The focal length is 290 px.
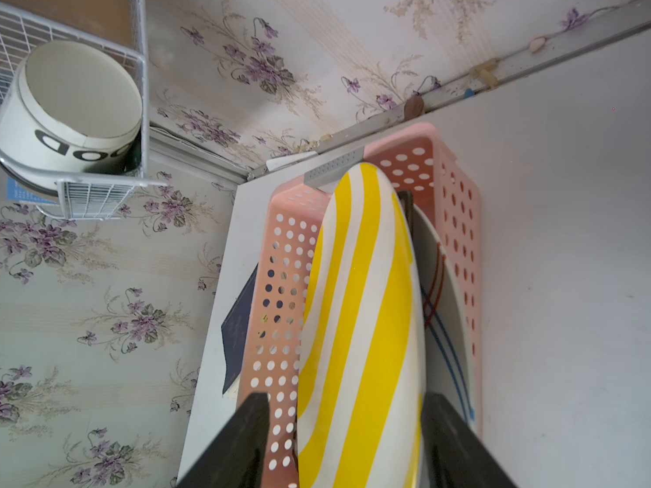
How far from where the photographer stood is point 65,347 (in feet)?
1.700

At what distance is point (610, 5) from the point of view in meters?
0.207

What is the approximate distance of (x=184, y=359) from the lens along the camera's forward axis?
2.066ft

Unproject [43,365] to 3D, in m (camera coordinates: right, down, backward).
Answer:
(-0.457, 0.183, -0.502)

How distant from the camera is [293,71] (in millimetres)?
355

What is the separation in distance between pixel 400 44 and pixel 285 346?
315 mm

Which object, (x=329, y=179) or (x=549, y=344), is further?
(x=329, y=179)

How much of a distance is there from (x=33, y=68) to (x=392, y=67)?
0.289 m

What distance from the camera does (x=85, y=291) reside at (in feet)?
1.752

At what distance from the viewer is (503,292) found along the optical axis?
0.686 ft

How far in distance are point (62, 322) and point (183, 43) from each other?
1.531ft

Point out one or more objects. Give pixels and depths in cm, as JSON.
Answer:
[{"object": "white cup", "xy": [67, 112], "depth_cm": 19.3}]

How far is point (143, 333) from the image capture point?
586 mm

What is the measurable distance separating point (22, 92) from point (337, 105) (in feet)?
0.977

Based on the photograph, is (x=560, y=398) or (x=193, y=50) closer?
(x=560, y=398)

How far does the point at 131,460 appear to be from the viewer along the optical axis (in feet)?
1.880

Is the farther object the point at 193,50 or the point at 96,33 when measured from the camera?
the point at 193,50

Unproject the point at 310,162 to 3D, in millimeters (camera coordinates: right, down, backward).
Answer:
(-21, -114, -442)
